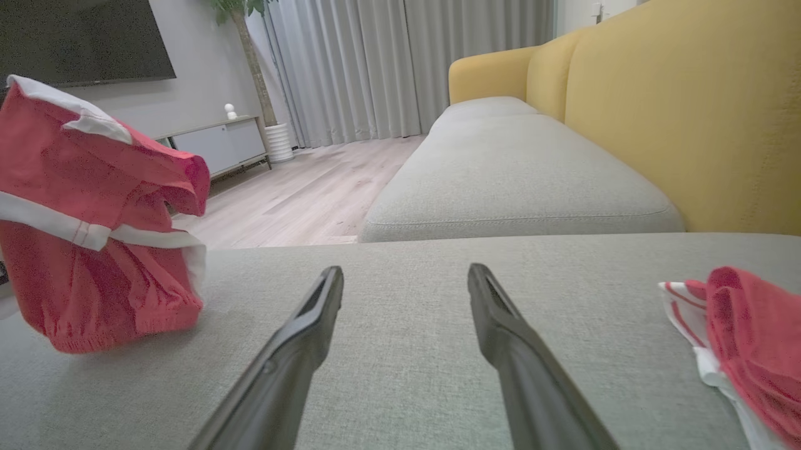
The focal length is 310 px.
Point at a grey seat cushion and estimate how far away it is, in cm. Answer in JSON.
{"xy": [513, 182], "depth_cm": 57.5}
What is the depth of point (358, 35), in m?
3.203
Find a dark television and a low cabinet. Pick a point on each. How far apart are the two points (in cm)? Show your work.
Dark television: pixel (82, 37), depth ≈ 168.9 cm
Low cabinet: pixel (219, 144), depth ≈ 235.2 cm
Offset in the image plane ≈ 65.4 cm
Depth offset = 235.2 − 168.9 = 66.3 cm
Straight-line distance = √(offset in the image plane² + depth offset²) = √(65.4² + 66.3²) = 93.1 cm
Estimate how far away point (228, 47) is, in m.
2.838
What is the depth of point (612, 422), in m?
0.159
